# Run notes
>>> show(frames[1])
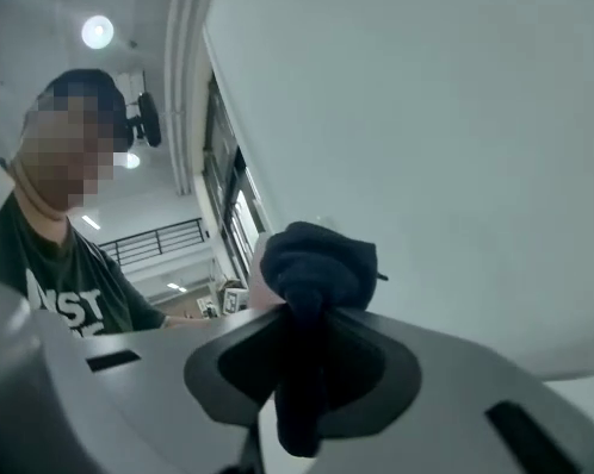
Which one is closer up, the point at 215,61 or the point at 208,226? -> Of the point at 215,61 and the point at 208,226, nearest the camera position is the point at 215,61.
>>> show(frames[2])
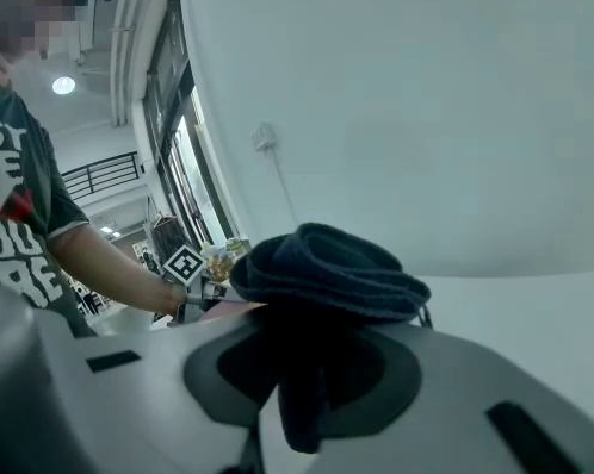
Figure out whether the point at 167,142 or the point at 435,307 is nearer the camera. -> In this photo, of the point at 435,307 and the point at 167,142, the one closer to the camera is the point at 435,307.
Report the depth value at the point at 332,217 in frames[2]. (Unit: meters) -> From the look of it, the point at 332,217 in frames[2] is 0.563m from the camera.
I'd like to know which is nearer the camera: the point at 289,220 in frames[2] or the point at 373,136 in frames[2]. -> Of the point at 289,220 in frames[2] and the point at 373,136 in frames[2], nearest the camera position is the point at 373,136 in frames[2].
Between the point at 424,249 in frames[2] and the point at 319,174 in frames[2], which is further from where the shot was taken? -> In terms of distance to the camera, between the point at 319,174 in frames[2] and the point at 424,249 in frames[2] the larger belongs to the point at 319,174 in frames[2].
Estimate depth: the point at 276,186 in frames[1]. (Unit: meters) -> The point at 276,186 in frames[1] lies at roughly 0.881m from the camera.
